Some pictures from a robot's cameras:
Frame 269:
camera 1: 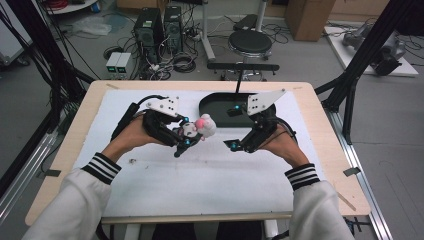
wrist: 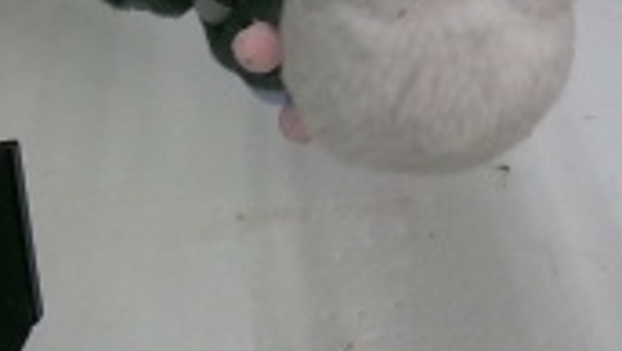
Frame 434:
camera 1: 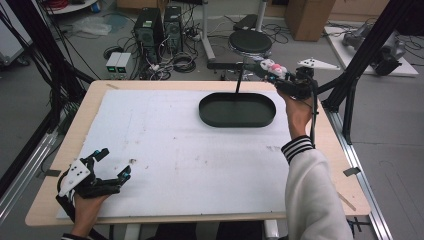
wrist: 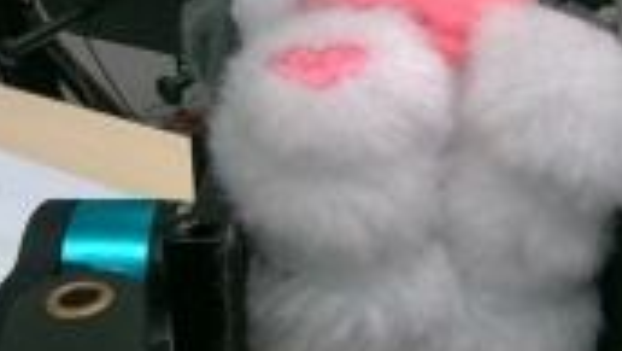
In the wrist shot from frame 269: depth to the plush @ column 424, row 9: 4.3 inches
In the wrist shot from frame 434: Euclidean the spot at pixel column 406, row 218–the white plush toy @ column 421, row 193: 0.1 inches
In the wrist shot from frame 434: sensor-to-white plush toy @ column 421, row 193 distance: 3.0 inches
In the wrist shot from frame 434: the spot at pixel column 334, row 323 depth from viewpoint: 3.1 inches
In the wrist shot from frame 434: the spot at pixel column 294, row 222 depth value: 3.1 inches
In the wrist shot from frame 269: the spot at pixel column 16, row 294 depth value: 3.6 inches
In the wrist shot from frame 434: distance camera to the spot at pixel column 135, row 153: 21.7 inches
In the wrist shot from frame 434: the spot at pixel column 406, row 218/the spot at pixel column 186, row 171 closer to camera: the spot at pixel column 406, row 218
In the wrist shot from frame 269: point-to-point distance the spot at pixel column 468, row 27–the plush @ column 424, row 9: 0.3 inches
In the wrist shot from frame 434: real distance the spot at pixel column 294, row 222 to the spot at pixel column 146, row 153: 19.1 inches
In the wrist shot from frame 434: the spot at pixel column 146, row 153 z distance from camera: 21.7 inches
